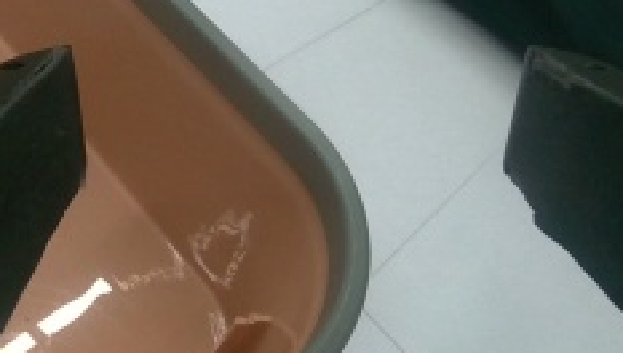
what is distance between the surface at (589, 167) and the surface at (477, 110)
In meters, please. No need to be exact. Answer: The distance is about 0.19 m.
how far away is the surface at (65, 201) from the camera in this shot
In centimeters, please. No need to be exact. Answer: Roughly 10 cm.
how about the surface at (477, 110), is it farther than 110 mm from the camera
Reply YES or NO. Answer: YES
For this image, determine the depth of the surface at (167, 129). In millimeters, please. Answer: Maybe 158 mm.
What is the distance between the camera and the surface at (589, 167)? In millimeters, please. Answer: I'd estimate 89 mm.
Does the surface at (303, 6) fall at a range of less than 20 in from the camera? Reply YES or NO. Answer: YES
